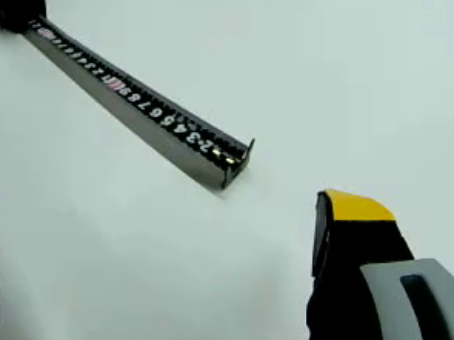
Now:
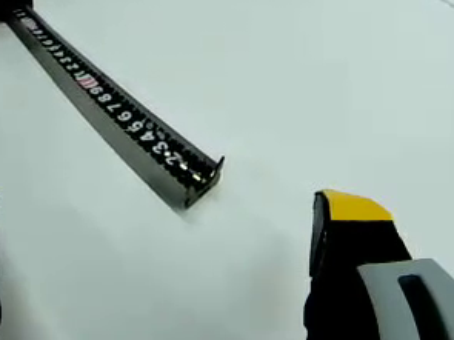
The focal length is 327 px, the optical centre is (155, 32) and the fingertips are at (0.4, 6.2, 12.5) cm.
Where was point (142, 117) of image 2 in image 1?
[172, 112]
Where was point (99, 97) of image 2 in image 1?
[129, 97]
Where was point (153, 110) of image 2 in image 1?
[181, 105]
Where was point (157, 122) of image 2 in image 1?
[188, 115]
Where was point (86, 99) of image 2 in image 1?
[117, 99]
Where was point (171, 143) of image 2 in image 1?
[203, 133]
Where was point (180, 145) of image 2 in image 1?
[211, 133]
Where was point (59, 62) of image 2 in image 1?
[84, 67]
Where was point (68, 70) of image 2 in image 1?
[94, 74]
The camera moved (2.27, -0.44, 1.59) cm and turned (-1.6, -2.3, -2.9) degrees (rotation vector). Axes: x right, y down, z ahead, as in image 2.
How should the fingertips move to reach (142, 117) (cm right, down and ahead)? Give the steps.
Same point in image 1: (172, 112)
Lens distortion: small
With the camera's turn undone = (172, 112) rotated by (1.6, 2.3, 2.9) degrees = (181, 104)
Parallax in x = 181 - 142 = 39 px
Pixels from centre = 181 - 155 = 26 px
Depth = (focal length * move right - pixels from centre * move ahead) / parallax = (327 * 2.27 - 26 * 1.59) / 39 = (742.29 - 41.34) / 39 = 700.95 / 39 = 18.0 cm
Right of the camera = (x - centre x) * depth / focal length = (142 - 155) * 18.0 / 327 = -0.7 cm
Down from the camera = (y - centre y) * depth / focal length = (117 - 32) * 18.0 / 327 = 4.7 cm
From the fingertips = (right, down, depth) - fingertips = (-0.7, 4.7, 18.0) - (0.4, 6.2, 12.5) = (-1.1, -1.5, 5.5) cm
Between the fingers? no
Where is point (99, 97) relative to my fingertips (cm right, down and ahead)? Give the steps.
Same point in image 1: (129, 97)
Lens distortion: small
With the camera's turn undone = (129, 97) rotated by (1.6, 2.3, 2.9) degrees = (139, 86)
Parallax in x = 139 - 99 = 40 px
Pixels from centre = 139 - 155 = -16 px
Depth = (focal length * move right - pixels from centre * move ahead) / parallax = (327 * 2.27 - (-16) * 1.59) / 40 = (742.29 - (-25.44)) / 40 = 767.73 / 40 = 19.2 cm
Right of the camera = (x - centre x) * depth / focal length = (99 - 155) * 19.2 / 327 = -3.3 cm
Down from the camera = (y - centre y) * depth / focal length = (97 - 32) * 19.2 / 327 = 3.8 cm
From the fingertips = (right, down, depth) - fingertips = (-3.3, 3.8, 19.2) - (0.4, 6.2, 12.5) = (-3.7, -2.4, 6.7) cm
Between the fingers? no
